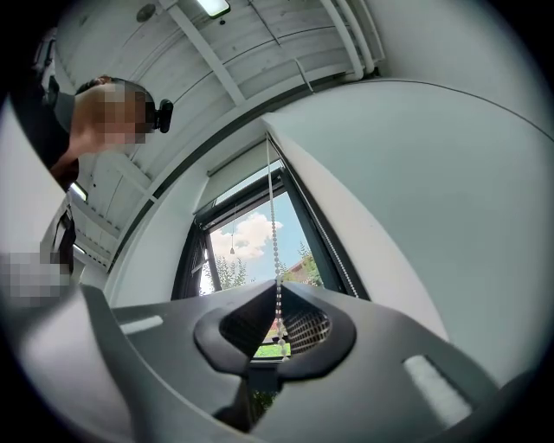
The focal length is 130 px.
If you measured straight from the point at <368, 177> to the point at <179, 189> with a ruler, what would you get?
Around 109.4 centimeters

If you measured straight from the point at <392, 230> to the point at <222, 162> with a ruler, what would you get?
Around 139.1 centimeters

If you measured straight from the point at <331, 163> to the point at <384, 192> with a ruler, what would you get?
Around 7.4 centimeters

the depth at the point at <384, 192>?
Around 9.4 centimeters

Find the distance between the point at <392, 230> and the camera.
Around 7.6 centimeters

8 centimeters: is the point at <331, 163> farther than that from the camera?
Yes

